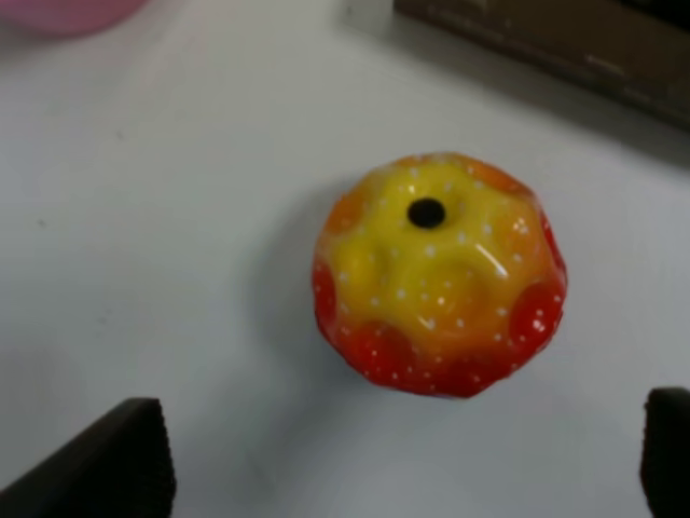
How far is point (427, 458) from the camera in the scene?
211 mm

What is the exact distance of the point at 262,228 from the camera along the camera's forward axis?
0.678ft

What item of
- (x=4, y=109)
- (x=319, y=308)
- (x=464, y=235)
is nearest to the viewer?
(x=464, y=235)

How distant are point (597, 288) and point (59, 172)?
0.566 feet

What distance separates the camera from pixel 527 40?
18.0 centimetres

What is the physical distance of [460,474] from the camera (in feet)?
0.696

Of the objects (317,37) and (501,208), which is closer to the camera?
(501,208)

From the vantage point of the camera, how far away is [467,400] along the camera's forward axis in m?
0.211

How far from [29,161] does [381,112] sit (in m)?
0.109

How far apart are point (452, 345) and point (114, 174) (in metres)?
0.120

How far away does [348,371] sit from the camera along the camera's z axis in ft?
0.688

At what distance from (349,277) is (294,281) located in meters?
0.054

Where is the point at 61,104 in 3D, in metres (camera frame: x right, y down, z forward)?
(-0.089, -0.049, 0.203)

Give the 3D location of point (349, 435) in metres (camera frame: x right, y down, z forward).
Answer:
(-0.001, 0.055, 0.210)

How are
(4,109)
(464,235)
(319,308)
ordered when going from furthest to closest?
(4,109), (319,308), (464,235)

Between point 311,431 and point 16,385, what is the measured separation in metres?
0.093

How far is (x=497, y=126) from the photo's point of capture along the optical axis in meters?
0.207

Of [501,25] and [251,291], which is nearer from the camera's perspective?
[501,25]

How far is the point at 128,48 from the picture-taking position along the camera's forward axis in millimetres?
203

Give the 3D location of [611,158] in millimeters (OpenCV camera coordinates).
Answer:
(82, -33, 208)

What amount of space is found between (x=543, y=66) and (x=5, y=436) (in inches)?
7.87

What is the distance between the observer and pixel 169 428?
0.685ft
